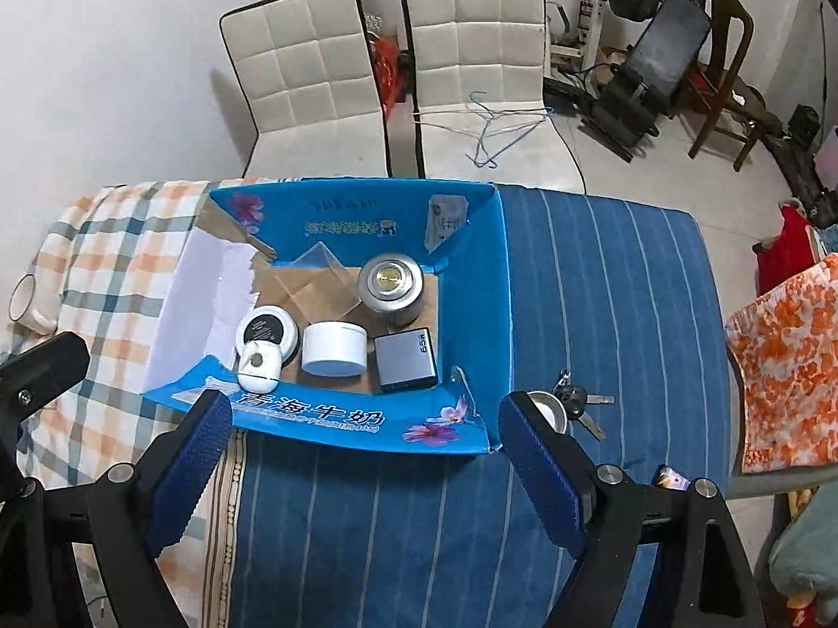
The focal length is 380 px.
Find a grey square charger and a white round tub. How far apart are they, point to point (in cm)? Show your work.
Grey square charger: at (408, 359), depth ~ 36.4 cm
White round tub: at (334, 347), depth ~ 35.8 cm
Difference across the image ~ 7.2 cm
Depth difference = 36.4 - 35.8 = 0.6 cm
Total distance = sqrt(difference across the image**2 + depth difference**2) = sqrt(7.2**2 + 0.6**2) = 7.2 cm
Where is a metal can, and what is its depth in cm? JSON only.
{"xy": [392, 283], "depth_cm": 38.0}
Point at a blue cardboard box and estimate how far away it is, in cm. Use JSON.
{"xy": [318, 419], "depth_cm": 32.0}
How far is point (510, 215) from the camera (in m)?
0.457
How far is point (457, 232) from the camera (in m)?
0.392
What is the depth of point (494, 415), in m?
0.272
